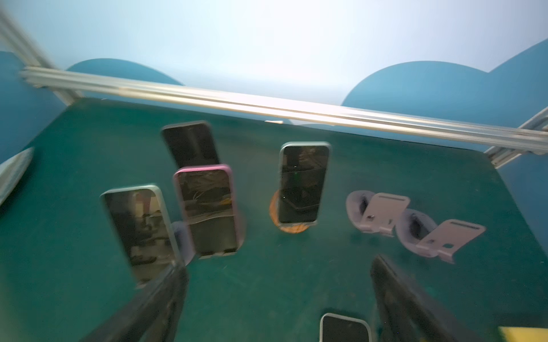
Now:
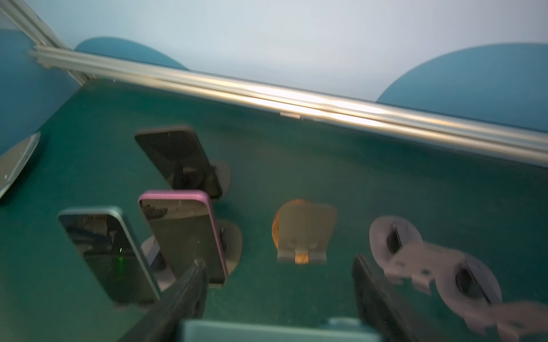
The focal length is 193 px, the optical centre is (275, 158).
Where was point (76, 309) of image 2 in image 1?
[92, 302]
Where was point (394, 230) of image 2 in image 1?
[364, 199]
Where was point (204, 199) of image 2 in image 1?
[228, 170]
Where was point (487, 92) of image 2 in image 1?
[412, 94]
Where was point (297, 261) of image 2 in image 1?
[293, 231]
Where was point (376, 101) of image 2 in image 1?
[340, 105]
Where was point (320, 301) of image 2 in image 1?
[315, 259]
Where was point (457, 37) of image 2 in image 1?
[388, 57]
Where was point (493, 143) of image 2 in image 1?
[421, 129]
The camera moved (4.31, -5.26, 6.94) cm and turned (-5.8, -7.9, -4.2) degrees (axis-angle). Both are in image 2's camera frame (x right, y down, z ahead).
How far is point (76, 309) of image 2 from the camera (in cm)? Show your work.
In image 1: (92, 302)
Lens distortion: small, but non-square pixels can throw off triangulation
Depth ≈ 28.6 cm
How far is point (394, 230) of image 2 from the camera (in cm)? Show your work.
In image 1: (364, 199)
Lens distortion: small
With the camera's turn undone = (364, 199) rotated by (5.8, 7.9, 4.2) degrees = (394, 189)
Parallax in y = 189 - 230 = -41 px
Pixels from centre = 189 - 158 = 31 px
Depth = (focal length * move down - pixels from centre * move ahead) / parallax = (193 * (-5.26) - 31 * 6.94) / (-41) = (-1015.18 - 215.14) / (-41) = -1230.32 / (-41) = 30.0 cm
